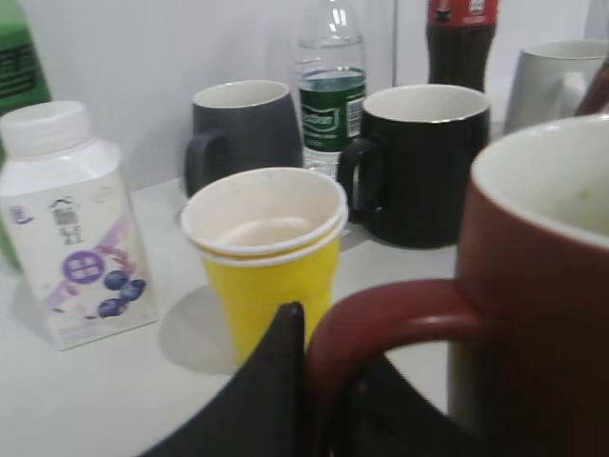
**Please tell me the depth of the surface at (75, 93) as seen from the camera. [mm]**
The depth is 382 mm.

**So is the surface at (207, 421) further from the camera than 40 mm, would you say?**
Yes.

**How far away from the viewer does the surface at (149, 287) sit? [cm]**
The surface at (149, 287) sits about 26.0 cm away.

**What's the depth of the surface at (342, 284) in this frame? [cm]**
That's 27.8 cm.

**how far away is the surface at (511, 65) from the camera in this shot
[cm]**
Maybe 62.3 cm.

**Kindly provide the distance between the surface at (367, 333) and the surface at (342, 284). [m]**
I get 0.203 m.

